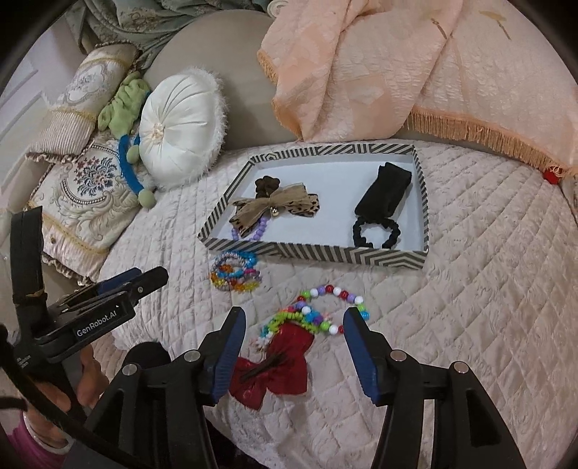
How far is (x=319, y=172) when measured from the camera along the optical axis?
0.383 metres

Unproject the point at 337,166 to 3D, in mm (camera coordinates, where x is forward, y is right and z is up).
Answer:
(380, 85, 165)

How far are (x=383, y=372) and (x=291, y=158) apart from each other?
0.421 meters

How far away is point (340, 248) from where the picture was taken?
0.769ft

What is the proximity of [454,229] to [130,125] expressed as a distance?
3.350 feet

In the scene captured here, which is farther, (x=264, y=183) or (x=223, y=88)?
(x=223, y=88)

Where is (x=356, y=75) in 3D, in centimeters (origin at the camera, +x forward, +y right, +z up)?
(31.8, 13.0, 35.8)

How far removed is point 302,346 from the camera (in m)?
0.198

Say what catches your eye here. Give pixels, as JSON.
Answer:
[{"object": "pink sleeve", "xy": [32, 442]}]

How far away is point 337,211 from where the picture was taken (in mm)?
313

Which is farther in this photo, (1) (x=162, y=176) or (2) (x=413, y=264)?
(1) (x=162, y=176)

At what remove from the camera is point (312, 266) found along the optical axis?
27.6 cm

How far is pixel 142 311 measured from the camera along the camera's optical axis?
34.2 cm

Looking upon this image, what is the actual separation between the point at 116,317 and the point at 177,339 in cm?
19.3

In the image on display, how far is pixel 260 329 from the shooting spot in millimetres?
245

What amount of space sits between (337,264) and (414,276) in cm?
9.3

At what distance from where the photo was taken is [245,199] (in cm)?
33.3

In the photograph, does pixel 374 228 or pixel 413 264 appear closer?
pixel 413 264
